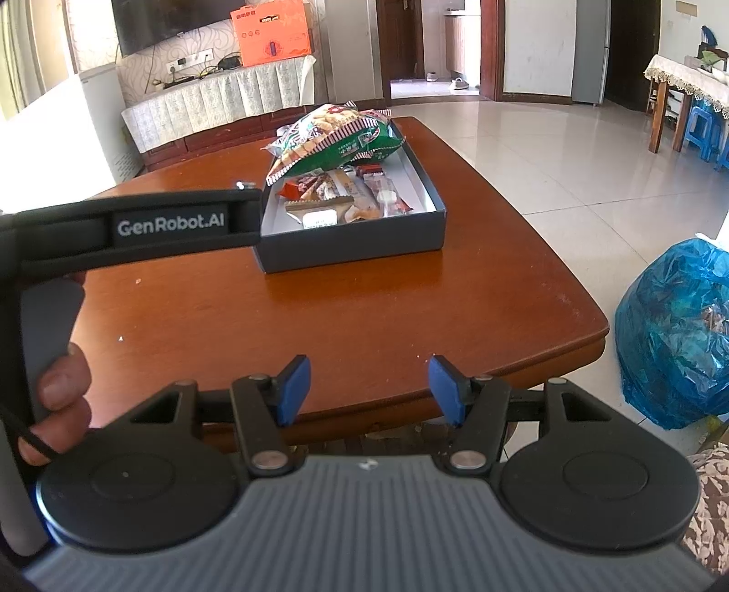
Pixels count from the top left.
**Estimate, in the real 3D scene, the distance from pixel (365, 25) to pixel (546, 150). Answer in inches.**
Approx. 57.6 in.

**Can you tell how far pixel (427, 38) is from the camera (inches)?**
Approx. 117.1 in.

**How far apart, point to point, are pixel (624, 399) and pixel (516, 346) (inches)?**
Approx. 25.8 in.

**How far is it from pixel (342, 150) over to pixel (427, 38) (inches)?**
Approx. 146.7 in.

